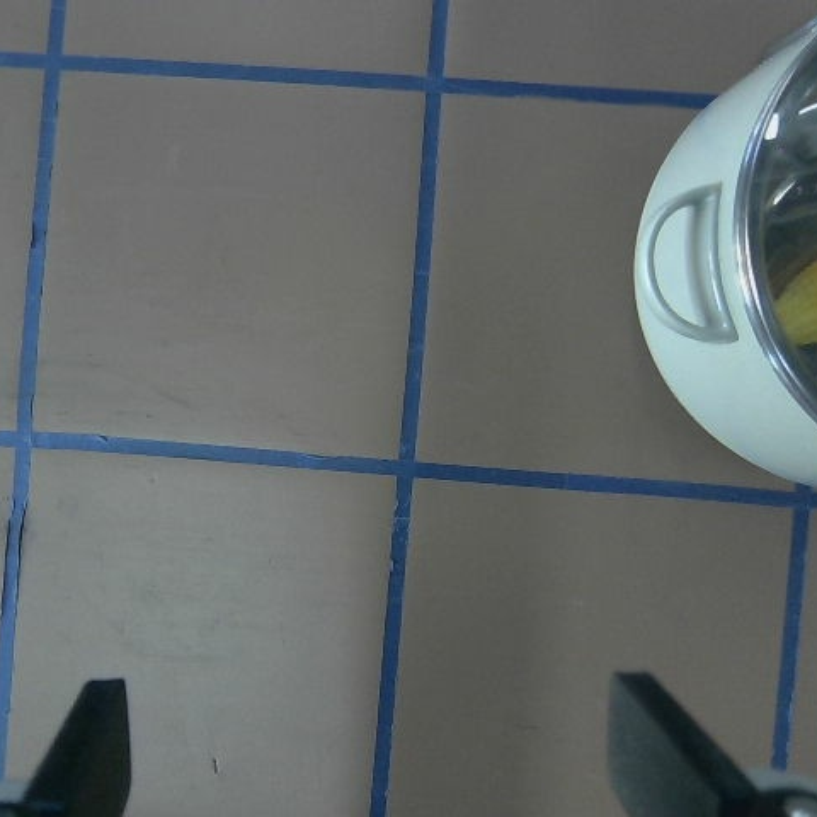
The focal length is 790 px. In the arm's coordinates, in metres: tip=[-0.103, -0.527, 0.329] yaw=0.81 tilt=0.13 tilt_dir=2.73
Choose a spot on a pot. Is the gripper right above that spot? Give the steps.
Pot: at (741, 222)
Spot straight below the gripper: (345, 514)
Offset right in the picture ≈ 0.173 m
Offset up in the picture ≈ 0.142 m
Picture right, in the arm's axes = (cos(yaw), sin(yaw)) = (cos(0.81), sin(0.81)) = (0.689, 0.724)
Picture up, in the arm's axes = (-sin(yaw), cos(yaw)) = (-0.724, 0.689)
Move = offset right · picture right + offset up · picture up = 0.173 · (0.689, 0.724) + 0.142 · (-0.724, 0.689) = (0.016, 0.223) m
Target = tip + move = (-0.103, -0.527) + (0.016, 0.223) = (-0.087, -0.304) m
Distance to move = √(0.016² + 0.223²) = 0.224 m
Lined up (within 0.02 m)? 0.224 ≥ 0.02, so no
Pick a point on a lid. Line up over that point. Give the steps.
Lid: at (790, 182)
Spot straight below the gripper: (345, 514)
Offset right in the picture ≈ 0.244 m
Offset up in the picture ≈ 0.186 m
Picture right, in the arm's axes = (cos(yaw), sin(yaw)) = (cos(0.81), sin(0.81)) = (0.689, 0.724)
Picture up, in the arm's axes = (-sin(yaw), cos(yaw)) = (-0.724, 0.689)
Move = offset right · picture right + offset up · picture up = 0.244 · (0.689, 0.724) + 0.186 · (-0.724, 0.689) = (0.033, 0.305) m
Target = tip + move = (-0.103, -0.527) + (0.033, 0.305) = (-0.070, -0.222) m
Distance to move = √(0.033² + 0.305²) = 0.307 m
Lined up to begin with (within 0.02 m)? 0.307 ≥ 0.02, so no
